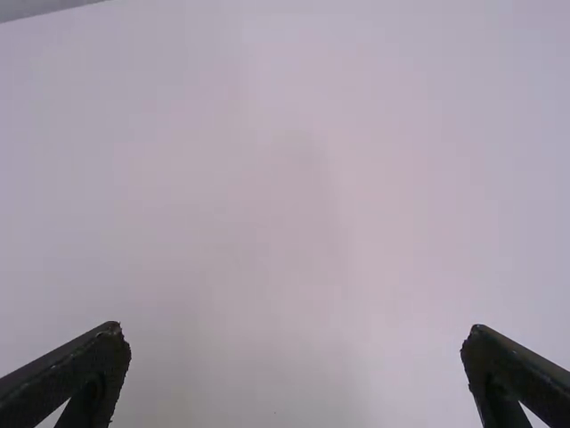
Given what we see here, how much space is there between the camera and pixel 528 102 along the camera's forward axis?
24.2 centimetres

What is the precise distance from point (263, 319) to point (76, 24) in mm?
255

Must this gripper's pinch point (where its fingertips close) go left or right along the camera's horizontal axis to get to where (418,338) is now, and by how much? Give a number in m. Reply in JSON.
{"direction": "right", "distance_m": 0.063}

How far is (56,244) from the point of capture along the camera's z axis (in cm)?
18.8

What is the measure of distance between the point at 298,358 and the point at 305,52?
20.7 cm

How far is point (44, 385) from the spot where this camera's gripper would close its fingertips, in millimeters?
56

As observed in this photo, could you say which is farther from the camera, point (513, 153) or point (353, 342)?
point (513, 153)

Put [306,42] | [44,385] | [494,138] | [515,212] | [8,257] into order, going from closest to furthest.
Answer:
[44,385] → [8,257] → [515,212] → [494,138] → [306,42]

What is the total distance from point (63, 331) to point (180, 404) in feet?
0.227

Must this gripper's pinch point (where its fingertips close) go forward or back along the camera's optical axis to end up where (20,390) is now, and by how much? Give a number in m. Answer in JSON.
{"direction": "back", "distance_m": 0.035}

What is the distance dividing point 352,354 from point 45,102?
0.804 feet

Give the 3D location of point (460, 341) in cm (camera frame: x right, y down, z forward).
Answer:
(8.6, 6.3, 17.6)

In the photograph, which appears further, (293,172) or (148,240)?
(293,172)

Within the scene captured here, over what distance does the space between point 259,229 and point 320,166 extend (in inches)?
2.17

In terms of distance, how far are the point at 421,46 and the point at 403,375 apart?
9.02 inches

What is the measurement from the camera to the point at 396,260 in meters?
0.192

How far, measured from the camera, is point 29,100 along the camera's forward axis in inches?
8.89

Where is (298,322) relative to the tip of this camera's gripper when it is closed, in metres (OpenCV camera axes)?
(0.003, 0.019, 0.082)

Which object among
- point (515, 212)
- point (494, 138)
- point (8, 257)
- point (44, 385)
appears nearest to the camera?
point (44, 385)

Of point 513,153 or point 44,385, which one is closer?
point 44,385

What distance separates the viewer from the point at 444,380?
0.169 m

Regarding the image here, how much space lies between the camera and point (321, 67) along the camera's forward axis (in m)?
0.247

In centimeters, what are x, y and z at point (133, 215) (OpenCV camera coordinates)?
(-9.0, -0.1, 19.6)

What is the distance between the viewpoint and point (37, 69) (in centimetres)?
23.6

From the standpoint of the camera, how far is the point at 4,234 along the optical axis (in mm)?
189

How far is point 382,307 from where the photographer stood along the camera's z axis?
18.1 cm

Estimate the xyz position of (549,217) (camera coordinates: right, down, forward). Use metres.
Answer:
(0.154, 0.000, 0.206)
